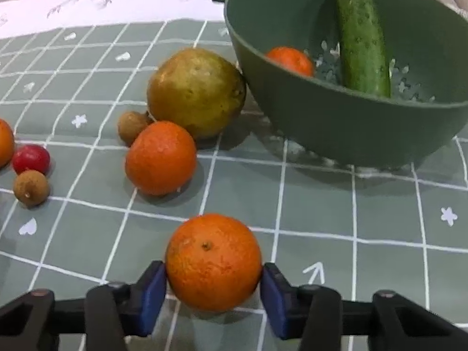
How wide should I open the fingers to get around the small orange near (212, 259) in mm?
Around 40 mm

Could you estimate how far the green colander bowl is from the camera in mm?
Around 233 mm

Estimate the true distance between the small red fruit near (32, 156) and the green colander bowl near (449, 71). Measure in mm.
Around 340 mm

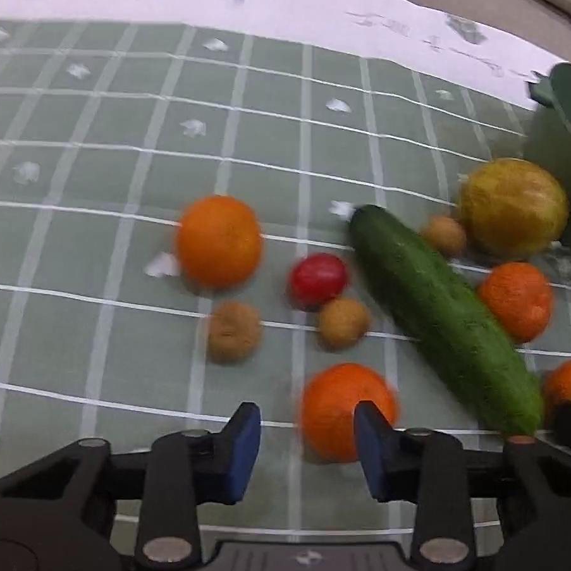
How wide should I open the fingers to get around the cucumber in mm?
Around 40 mm

Could you estimate how far the orange near (331, 396) is from the camera in mm?
Around 195 mm

Estimate the true distance between the orange near (331, 396) and the yellow-green round fruit near (514, 207). Measure in mm.
Around 151 mm

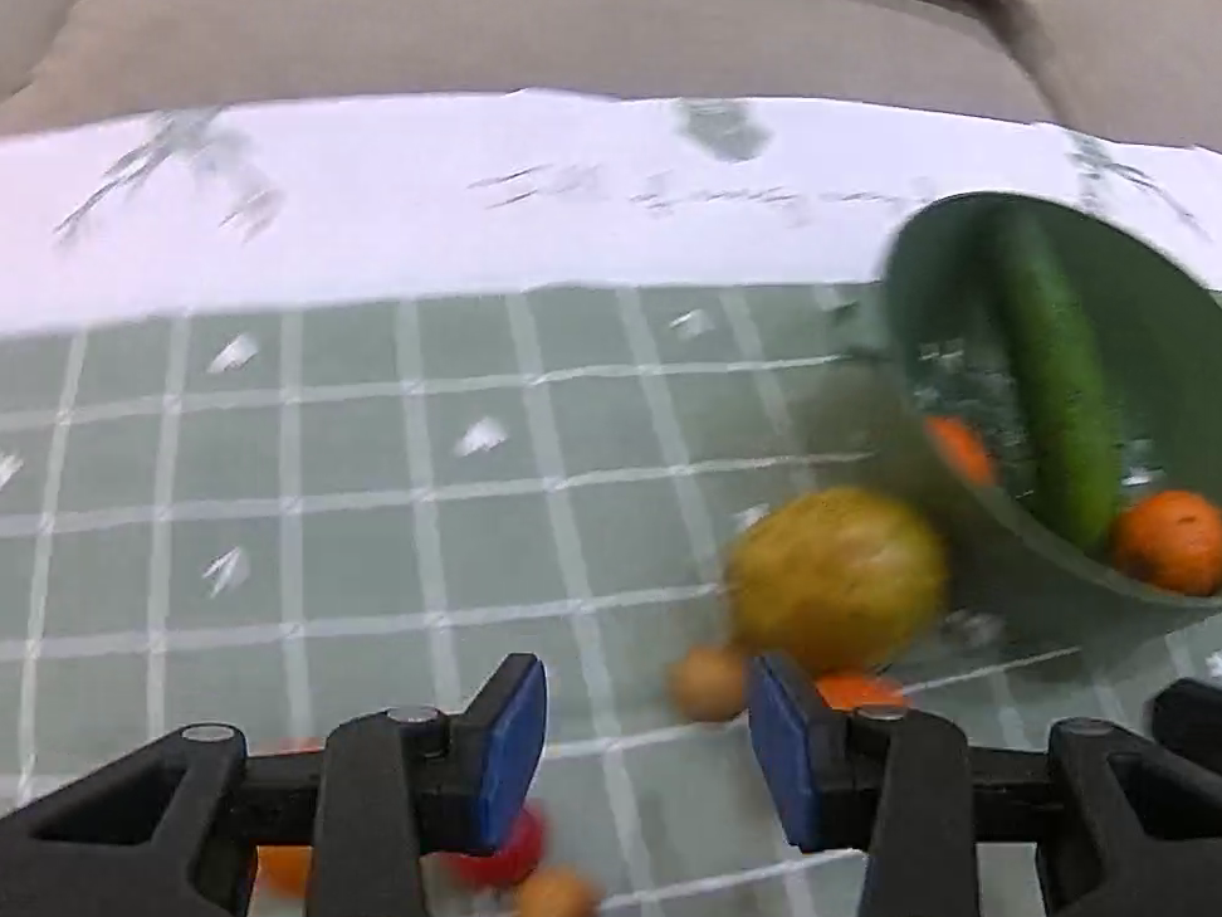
How wide should I open the fingers to get around the yellow-green fruit near (832, 584) in mm?
Around 69 mm

Could you estimate how far the orange near (1176, 539) is from the camera in mm?
Around 312 mm

Estimate the true distance between the orange near (1176, 539) and the cucumber near (1056, 367). Measure in mm.
Around 82 mm

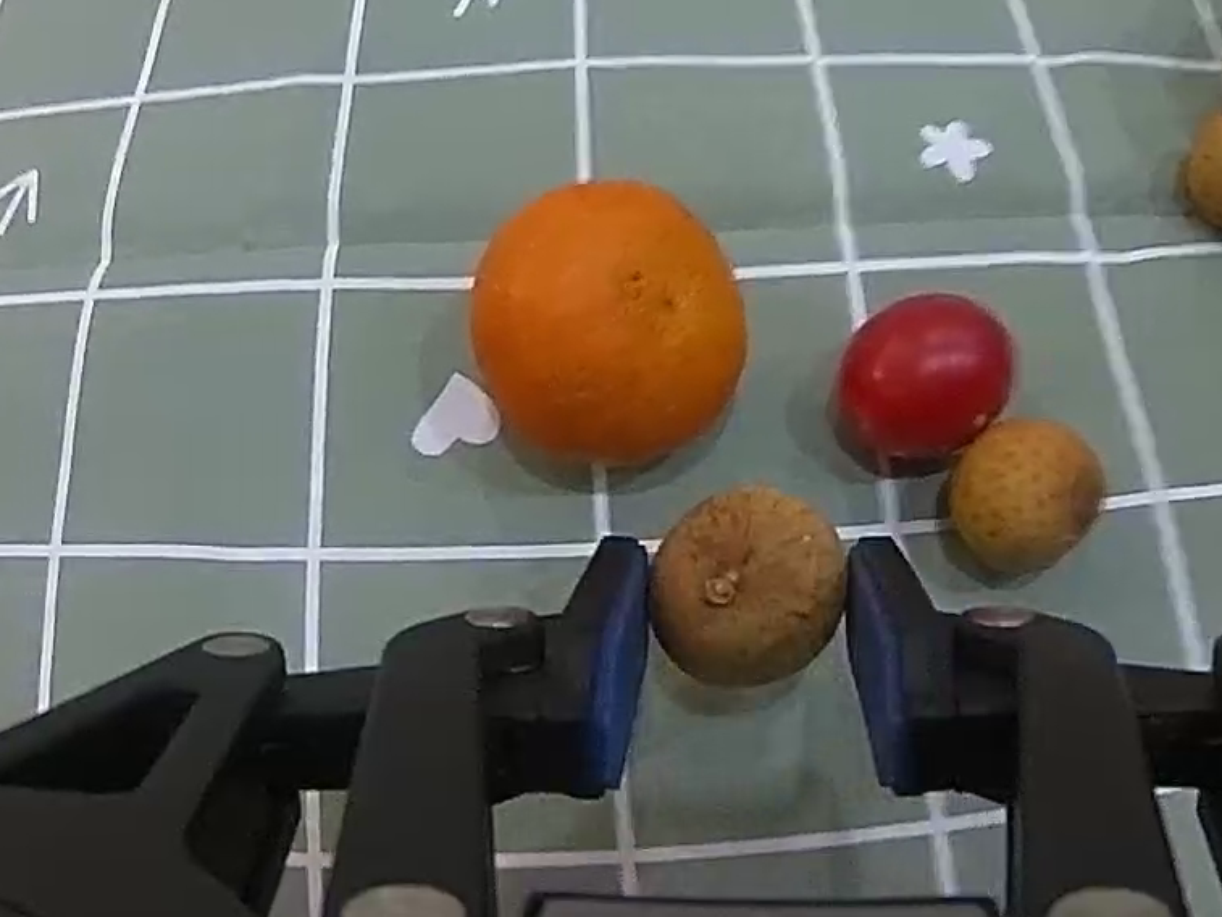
How wide should I open the fingers to get around the orange near (607, 320) in mm?
Around 43 mm

Could you estimate how far the orange near (607, 320) is from the camera in mm?
Around 175 mm

Estimate the true distance between the small red fruit near (930, 364) and the orange near (607, 320). Measure in mm.
Around 53 mm

